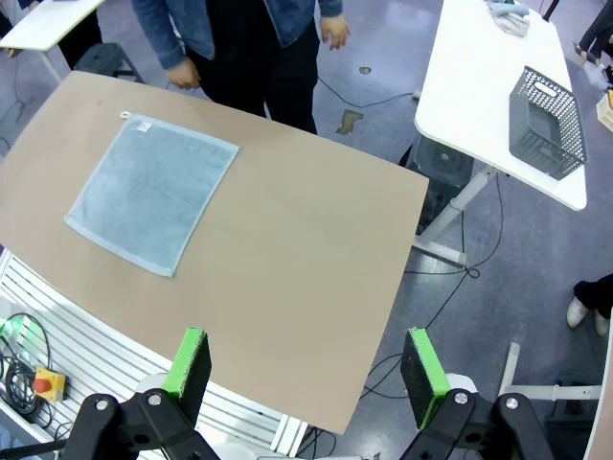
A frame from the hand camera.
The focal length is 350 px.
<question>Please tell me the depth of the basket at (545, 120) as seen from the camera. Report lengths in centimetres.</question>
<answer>It's roughly 89.4 centimetres from the lens.</answer>
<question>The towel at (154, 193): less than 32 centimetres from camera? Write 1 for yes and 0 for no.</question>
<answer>0</answer>
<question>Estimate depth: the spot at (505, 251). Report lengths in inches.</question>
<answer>Maybe 66.0 inches.</answer>
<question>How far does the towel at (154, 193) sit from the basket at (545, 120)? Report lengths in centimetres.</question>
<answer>That's roughly 117.0 centimetres.</answer>
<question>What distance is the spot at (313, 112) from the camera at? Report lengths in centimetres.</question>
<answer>Its depth is about 193.9 centimetres.</answer>
